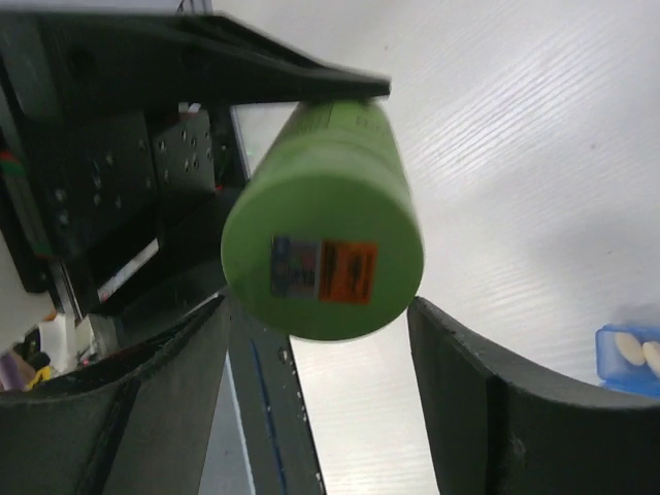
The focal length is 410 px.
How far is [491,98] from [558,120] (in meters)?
0.05

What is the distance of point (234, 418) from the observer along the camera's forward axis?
492mm

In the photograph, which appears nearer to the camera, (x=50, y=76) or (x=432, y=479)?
(x=50, y=76)

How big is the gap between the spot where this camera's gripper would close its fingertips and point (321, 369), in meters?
0.26

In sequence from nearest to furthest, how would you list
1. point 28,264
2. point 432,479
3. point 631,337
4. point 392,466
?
point 28,264 < point 631,337 < point 432,479 < point 392,466

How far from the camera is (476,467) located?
0.08 meters

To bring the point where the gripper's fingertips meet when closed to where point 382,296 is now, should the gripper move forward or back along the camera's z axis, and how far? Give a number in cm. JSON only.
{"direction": "back", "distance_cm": 4.9}

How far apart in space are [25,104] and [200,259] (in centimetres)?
6.9

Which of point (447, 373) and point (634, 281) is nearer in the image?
point (447, 373)

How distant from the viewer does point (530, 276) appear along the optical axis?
0.25 m

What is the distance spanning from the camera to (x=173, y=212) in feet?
0.53

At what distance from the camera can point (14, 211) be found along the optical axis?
103mm

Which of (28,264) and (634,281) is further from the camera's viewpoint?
(634,281)

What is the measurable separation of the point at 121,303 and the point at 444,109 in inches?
10.15

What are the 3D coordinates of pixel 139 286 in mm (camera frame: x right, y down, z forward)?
(-62, 11, 130)

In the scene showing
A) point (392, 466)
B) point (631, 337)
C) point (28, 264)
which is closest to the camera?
point (28, 264)

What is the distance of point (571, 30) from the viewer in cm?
23.6

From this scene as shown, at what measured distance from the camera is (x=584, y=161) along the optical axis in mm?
231

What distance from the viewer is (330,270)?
0.10 meters

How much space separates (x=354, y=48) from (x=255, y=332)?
31.4 cm

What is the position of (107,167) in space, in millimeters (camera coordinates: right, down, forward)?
(-67, -25, 120)

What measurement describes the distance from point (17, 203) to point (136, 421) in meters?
0.07

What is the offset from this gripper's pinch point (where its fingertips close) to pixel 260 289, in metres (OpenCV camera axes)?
(-0.014, -0.011, -0.048)

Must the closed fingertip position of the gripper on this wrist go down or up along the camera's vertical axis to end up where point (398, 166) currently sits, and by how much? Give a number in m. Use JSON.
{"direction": "up", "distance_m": 0.043}

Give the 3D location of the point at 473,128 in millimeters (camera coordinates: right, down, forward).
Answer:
(100, -85, 280)

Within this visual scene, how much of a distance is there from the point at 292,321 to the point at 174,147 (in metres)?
0.09

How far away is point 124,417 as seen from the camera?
0.07 metres
